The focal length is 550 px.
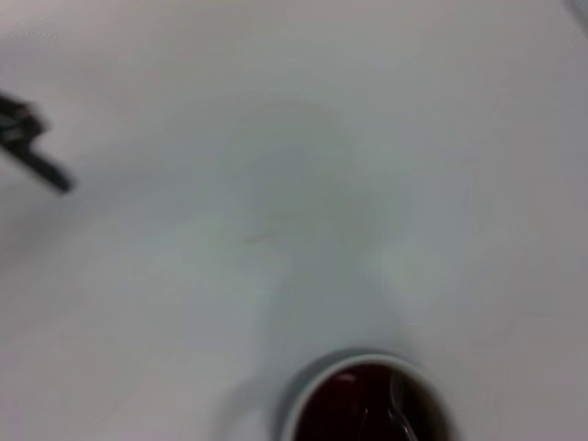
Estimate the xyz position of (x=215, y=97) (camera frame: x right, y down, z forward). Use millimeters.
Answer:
(-56, -83, 371)

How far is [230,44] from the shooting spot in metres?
0.383

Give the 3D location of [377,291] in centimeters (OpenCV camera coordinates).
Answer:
(4.6, 4.2, 33.6)

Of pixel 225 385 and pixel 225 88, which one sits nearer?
pixel 225 385

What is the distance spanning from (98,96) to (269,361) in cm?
20.6

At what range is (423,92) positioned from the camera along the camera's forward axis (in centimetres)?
37.5

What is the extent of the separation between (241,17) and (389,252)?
19.3 cm

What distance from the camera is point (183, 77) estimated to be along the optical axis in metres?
0.375

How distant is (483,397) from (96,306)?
0.230 meters

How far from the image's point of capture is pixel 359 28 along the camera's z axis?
389 millimetres

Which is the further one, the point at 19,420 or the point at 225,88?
the point at 225,88

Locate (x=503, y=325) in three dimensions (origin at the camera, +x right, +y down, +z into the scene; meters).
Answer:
(0.120, 0.061, 0.331)

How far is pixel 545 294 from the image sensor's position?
337mm

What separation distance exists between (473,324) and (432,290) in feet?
0.100

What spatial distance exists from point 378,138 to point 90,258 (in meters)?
0.196

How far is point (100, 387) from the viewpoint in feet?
1.039

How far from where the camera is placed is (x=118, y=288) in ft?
1.092

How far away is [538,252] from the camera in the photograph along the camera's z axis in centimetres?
34.5

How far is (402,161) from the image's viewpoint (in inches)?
14.20

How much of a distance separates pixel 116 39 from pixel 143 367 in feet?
0.723
